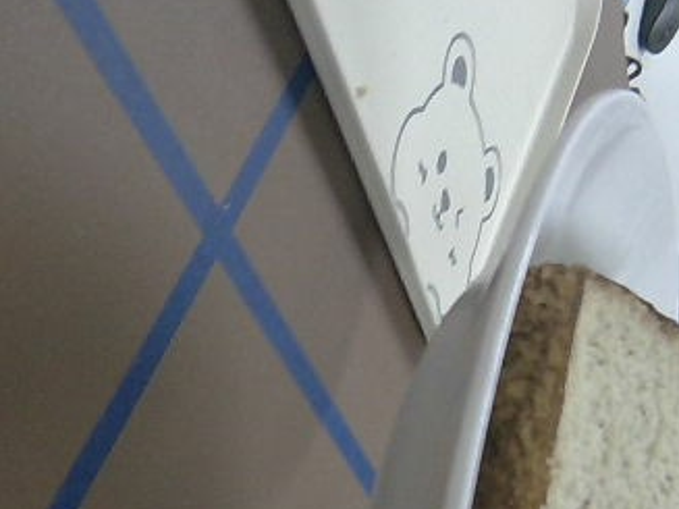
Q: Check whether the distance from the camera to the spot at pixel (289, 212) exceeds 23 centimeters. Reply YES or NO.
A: YES
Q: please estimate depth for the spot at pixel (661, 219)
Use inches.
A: 9.1 inches
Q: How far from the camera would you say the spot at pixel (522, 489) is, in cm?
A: 15.1 centimeters
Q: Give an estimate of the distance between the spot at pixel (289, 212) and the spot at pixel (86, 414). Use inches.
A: 4.2 inches
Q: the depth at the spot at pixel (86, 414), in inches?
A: 9.3 inches
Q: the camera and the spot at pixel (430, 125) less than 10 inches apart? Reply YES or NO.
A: NO
